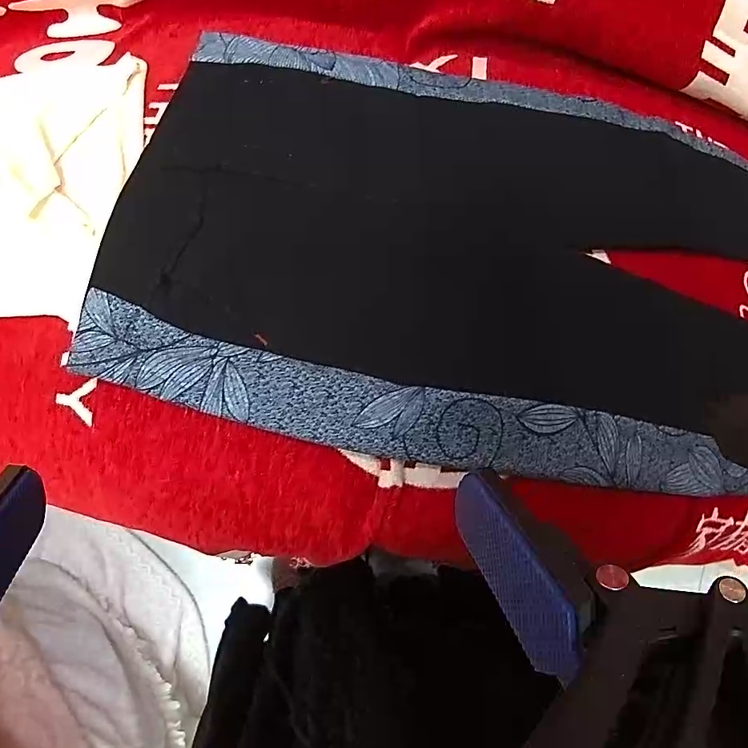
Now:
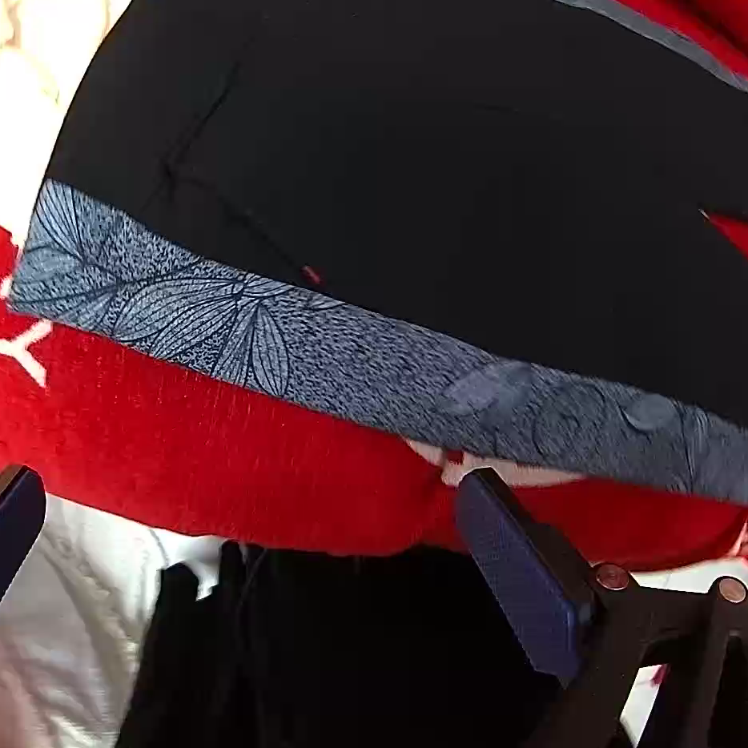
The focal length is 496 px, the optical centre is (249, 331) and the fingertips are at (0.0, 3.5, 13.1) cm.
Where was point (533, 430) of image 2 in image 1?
[437, 437]
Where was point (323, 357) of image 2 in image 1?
[271, 393]
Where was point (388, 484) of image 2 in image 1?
[335, 489]
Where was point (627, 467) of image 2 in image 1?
[534, 464]
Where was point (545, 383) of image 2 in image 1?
[437, 400]
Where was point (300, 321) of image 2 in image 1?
[254, 370]
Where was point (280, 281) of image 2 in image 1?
[240, 345]
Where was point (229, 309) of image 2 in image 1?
[207, 365]
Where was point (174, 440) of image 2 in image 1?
[179, 460]
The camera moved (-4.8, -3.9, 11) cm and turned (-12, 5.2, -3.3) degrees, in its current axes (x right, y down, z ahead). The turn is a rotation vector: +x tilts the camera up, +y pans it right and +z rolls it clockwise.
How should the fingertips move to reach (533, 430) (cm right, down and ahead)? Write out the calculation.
Match in image 1: (437, 437)
Lens distortion: too large to triangulate
Estimated depth: about 21.3 cm
Right of the camera: about 14.1 cm
Down from the camera: about 4.9 cm
Offset = (right, down, depth) - fingertips = (14.1, 4.9, 21.3) - (0.0, 3.5, 13.1) = (14.1, 1.4, 8.2) cm
Between the fingers? no
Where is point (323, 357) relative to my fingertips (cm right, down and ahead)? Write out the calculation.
Match in image 1: (271, 393)
Lens distortion: small
With the camera's turn undone = (271, 393) rotated by (12, -5.2, 3.3) degrees = (225, 289)
Disparity in x = 225 - 323 = -98 px
Pixels from centre = 225 - 249 = -24 px
Depth = (focal length * move right - pixels from centre * move ahead) / disparity = (496 * (-4.8) - (-24) * 11) / (-98) = (-2380.8 - (-264)) / (-98) = -2116.8 / (-98) = 21.6 cm
Right of the camera = (x - centre x) * depth / focal length = (323 - 249) * 21.6 / 496 = 3.2 cm
Down from the camera = (y - centre y) * depth / focal length = (357 - 331) * 21.6 / 496 = 1.1 cm
Offset = (right, down, depth) - fingertips = (3.2, 1.1, 21.6) - (0.0, 3.5, 13.1) = (3.2, -2.4, 8.5) cm
Between the fingers? no
